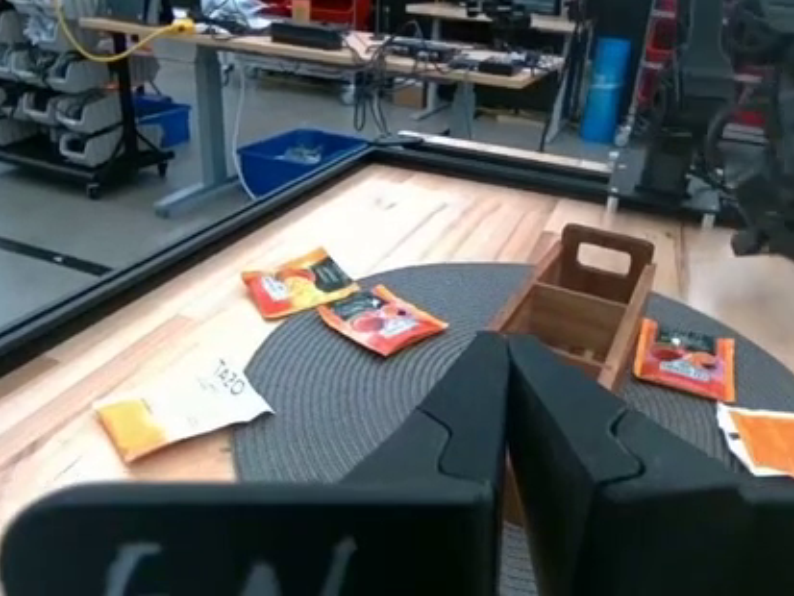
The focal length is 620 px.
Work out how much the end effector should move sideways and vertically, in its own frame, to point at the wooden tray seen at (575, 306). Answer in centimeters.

It's 6.9 cm to the right and 11.3 cm down in the gripper's frame.

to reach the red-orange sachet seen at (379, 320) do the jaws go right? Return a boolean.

false

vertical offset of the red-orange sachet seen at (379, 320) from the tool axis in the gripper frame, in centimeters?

Shift 14.1 cm down.

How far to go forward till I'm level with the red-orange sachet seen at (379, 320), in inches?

12.1 in more.

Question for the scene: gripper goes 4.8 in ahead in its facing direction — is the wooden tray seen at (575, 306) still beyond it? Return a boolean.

true

